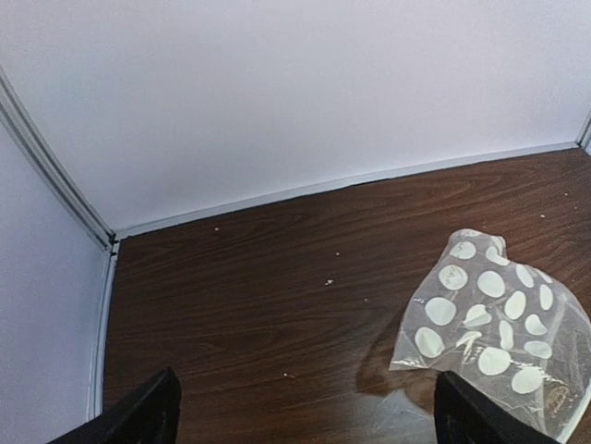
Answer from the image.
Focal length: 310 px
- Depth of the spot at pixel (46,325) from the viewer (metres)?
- 0.33 m.
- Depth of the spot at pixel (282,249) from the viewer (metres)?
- 0.47 m.
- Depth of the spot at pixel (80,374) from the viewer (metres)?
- 0.36 m.
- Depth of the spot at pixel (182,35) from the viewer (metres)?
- 0.33 m.
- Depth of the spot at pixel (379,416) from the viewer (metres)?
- 0.31 m.
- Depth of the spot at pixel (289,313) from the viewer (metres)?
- 0.41 m.
